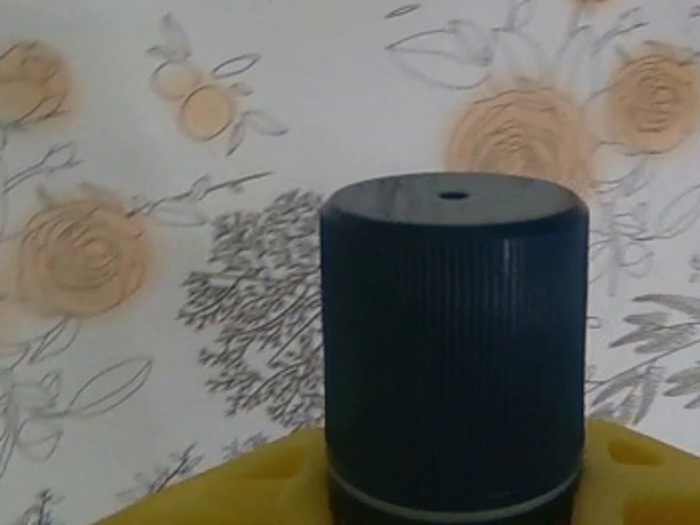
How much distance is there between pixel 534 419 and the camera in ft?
0.214

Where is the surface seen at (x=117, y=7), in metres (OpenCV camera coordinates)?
(-0.052, -0.058, 0.177)

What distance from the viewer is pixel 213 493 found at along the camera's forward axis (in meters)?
0.080

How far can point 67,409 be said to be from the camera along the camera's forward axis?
0.621 feet

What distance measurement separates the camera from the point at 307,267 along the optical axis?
192mm

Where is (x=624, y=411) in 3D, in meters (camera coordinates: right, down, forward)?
(0.075, 0.040, 0.210)

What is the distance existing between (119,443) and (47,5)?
0.101 metres

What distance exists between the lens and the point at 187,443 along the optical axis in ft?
0.638

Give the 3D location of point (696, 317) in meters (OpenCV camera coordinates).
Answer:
(0.096, 0.015, 0.209)

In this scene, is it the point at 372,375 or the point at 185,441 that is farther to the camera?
the point at 185,441

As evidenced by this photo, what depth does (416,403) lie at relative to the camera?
0.213 ft

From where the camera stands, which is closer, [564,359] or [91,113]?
[564,359]

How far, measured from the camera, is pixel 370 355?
6.6cm

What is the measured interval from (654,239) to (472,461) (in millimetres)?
158

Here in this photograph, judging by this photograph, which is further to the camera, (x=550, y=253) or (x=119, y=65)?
(x=119, y=65)

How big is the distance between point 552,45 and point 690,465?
13.8 cm

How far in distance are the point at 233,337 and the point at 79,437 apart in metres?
0.041

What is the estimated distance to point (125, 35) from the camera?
178 mm

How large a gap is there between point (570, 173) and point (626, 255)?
0.091 feet

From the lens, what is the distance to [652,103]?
0.198m

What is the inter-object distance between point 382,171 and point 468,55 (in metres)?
0.036
